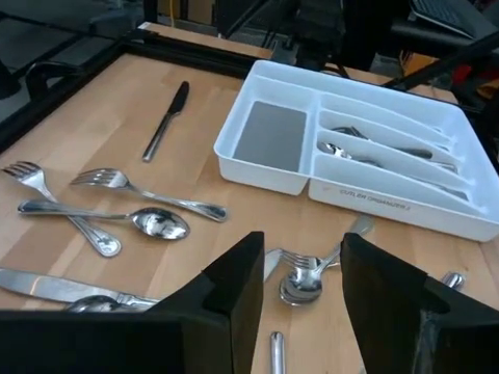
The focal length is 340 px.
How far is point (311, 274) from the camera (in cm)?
34.6
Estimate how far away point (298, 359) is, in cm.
29.3
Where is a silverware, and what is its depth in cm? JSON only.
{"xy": [301, 287], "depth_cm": 32.7}
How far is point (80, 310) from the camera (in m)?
0.291
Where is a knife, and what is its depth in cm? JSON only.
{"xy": [183, 91], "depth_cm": 57.7}
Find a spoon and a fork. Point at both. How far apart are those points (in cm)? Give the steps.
Spoon: pixel (156, 221), depth ≈ 36.7 cm
Fork: pixel (24, 170), depth ≈ 38.0 cm
Gap in the image plane ≈ 16.5 cm
Depth gap = 38.0 - 36.7 = 1.3 cm
Distance = sqrt(gap in the image plane^2 + depth gap^2) = sqrt(16.5^2 + 1.3^2) = 16.6 cm
